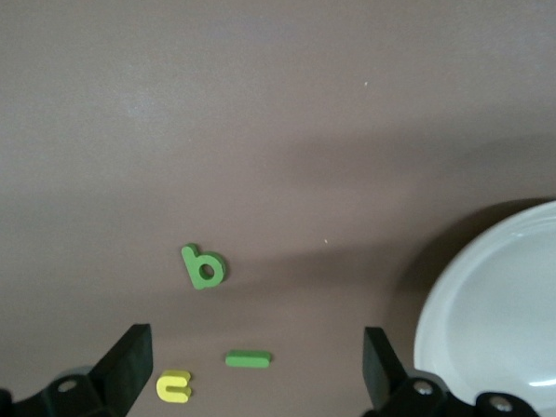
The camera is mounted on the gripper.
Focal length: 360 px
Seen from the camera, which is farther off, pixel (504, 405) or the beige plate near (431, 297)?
The beige plate near (431, 297) is farther.

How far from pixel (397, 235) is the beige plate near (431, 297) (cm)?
Approximately 4.5 cm.

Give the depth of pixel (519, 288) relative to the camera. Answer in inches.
9.3 in from the camera.

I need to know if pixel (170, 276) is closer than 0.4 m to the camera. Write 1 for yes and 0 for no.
1

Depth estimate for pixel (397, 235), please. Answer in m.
It's about 0.239 m away.

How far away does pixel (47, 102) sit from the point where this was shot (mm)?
Roughly 238 mm from the viewpoint.

